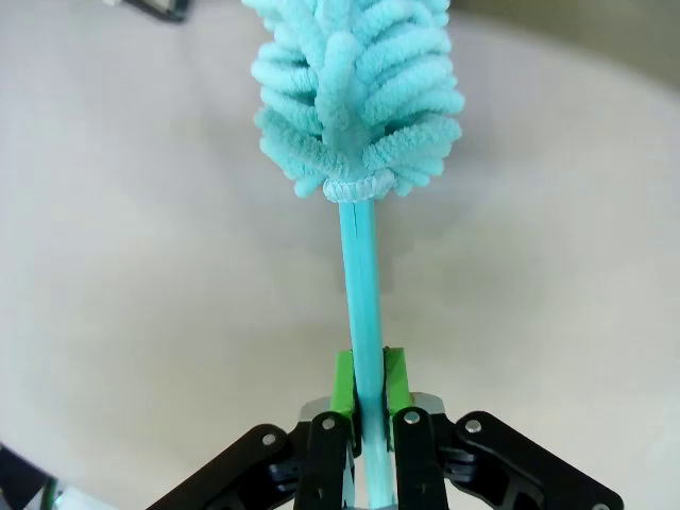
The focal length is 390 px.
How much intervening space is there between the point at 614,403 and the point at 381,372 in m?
0.19

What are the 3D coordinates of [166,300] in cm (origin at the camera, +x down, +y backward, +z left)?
(2.2, -20.0, 10.0)

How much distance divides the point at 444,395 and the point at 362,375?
0.10 metres

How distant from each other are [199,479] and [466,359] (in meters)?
0.15

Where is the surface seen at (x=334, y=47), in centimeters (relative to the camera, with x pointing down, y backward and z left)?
(-6.3, -10.2, 0.3)

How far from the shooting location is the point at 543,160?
0.17 m

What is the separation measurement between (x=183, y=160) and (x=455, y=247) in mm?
142

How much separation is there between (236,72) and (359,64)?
0.09m

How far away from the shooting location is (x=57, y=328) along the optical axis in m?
0.21

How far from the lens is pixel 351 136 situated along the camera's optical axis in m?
0.11

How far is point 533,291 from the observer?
0.18 metres

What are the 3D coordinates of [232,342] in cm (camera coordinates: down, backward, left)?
(4.4, -20.3, 6.2)

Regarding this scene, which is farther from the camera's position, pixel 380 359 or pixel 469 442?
pixel 380 359

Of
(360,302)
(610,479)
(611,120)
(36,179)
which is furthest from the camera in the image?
(610,479)

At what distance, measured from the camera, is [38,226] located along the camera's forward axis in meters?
0.20

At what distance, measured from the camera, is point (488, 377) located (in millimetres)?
197

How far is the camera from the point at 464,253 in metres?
0.18

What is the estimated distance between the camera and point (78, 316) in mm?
210

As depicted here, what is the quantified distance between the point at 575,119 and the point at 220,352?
0.23m

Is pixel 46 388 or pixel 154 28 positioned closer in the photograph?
pixel 154 28

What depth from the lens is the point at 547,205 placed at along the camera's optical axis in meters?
0.17

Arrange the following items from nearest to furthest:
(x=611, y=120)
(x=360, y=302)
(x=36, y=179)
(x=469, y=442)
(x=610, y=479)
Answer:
(x=469, y=442)
(x=360, y=302)
(x=611, y=120)
(x=36, y=179)
(x=610, y=479)
